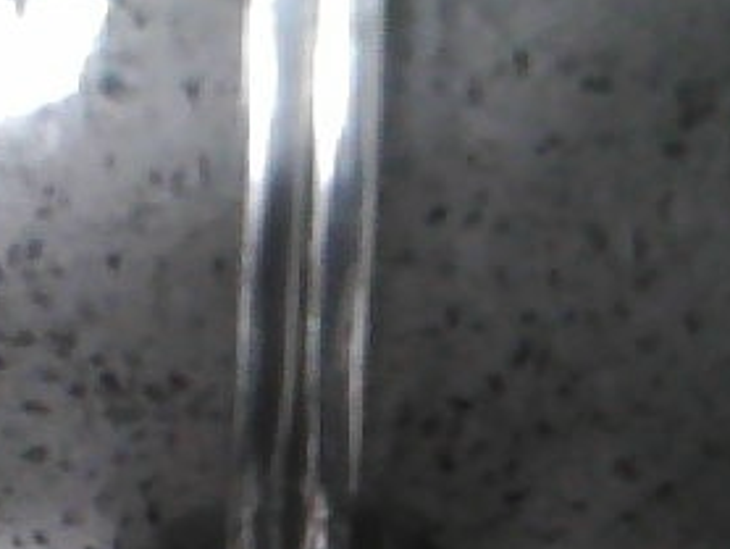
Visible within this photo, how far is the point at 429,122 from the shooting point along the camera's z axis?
108mm

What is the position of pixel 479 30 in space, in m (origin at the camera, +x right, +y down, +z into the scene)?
(0.009, -0.020, 0.105)

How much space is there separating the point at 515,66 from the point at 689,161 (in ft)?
0.056

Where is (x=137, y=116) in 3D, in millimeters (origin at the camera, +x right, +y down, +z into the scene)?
(-19, -13, 105)

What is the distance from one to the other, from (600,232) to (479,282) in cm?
1.1

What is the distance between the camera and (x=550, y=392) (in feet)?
0.388

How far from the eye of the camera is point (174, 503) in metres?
0.120

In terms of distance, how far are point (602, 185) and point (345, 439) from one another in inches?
1.26

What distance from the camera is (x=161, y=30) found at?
10.3cm

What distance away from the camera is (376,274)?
113 mm

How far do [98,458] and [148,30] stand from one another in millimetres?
40

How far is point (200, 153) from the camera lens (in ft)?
0.351

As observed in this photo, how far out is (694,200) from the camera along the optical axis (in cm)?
11.2

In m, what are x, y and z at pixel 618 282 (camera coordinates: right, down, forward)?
(0.022, 0.001, 0.115)

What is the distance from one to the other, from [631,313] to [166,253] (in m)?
0.041

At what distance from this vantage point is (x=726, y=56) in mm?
108

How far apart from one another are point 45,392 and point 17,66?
0.030m

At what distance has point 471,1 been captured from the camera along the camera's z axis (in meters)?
0.104
